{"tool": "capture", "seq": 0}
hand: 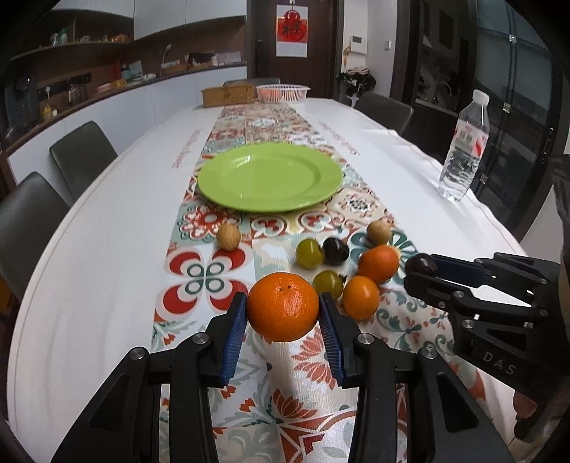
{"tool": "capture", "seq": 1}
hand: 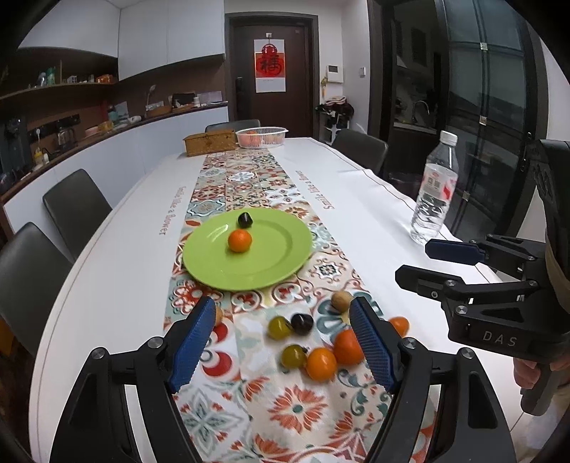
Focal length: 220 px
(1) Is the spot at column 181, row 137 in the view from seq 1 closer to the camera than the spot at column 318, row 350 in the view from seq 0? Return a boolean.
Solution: False
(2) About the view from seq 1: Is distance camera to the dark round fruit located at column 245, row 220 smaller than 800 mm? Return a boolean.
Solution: True
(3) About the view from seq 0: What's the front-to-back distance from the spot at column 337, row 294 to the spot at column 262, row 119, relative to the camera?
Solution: 454 mm.
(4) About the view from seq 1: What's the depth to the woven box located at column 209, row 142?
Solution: 948 mm.
